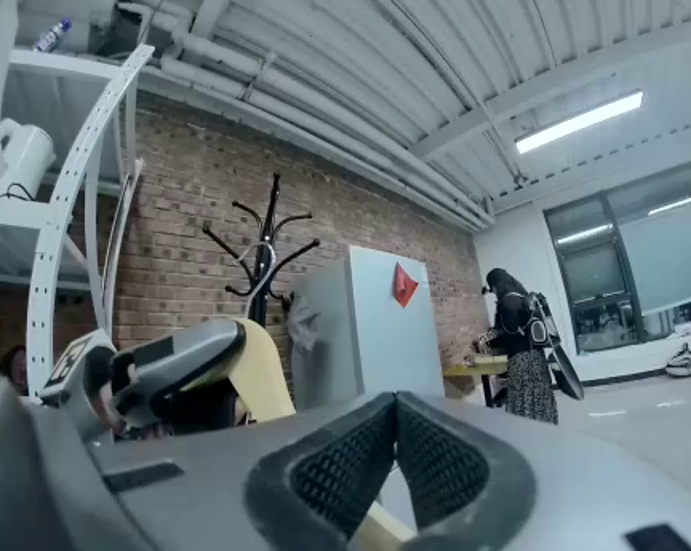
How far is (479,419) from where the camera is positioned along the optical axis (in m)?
0.073

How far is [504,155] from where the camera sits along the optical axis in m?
2.138

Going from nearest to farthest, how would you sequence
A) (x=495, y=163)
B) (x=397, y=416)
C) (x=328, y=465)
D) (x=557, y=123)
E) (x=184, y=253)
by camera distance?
(x=328, y=465) < (x=397, y=416) < (x=184, y=253) < (x=557, y=123) < (x=495, y=163)

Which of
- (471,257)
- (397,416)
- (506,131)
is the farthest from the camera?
(471,257)

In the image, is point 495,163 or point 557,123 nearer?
point 557,123

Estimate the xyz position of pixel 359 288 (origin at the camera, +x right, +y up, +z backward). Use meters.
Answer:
(0.049, -0.047, -0.883)

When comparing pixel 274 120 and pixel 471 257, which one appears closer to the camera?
pixel 274 120

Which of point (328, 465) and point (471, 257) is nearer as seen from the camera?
point (328, 465)

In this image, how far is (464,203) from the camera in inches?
99.38

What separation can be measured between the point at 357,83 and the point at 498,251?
295.4cm

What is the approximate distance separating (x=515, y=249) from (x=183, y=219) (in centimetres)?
374.8

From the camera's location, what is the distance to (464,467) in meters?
0.056

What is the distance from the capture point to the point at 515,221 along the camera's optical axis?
2958mm

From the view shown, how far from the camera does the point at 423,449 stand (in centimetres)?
7.9

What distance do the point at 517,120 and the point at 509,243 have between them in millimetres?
1916

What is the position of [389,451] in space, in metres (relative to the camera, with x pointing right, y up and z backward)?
(0.017, -0.080, -0.094)

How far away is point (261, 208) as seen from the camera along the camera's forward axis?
1402 mm

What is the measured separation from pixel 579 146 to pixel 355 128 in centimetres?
264.0

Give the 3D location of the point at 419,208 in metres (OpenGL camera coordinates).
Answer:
(0.828, 0.774, -2.604)

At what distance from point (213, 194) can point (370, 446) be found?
145.2 cm

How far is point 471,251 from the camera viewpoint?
330.7 cm

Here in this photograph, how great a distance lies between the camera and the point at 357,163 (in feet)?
5.918

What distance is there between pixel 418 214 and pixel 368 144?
108.4 cm
